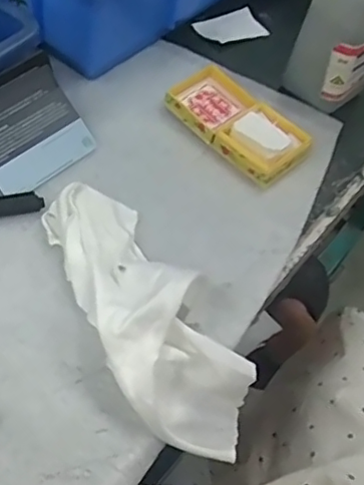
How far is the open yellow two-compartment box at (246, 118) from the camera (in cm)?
45.3
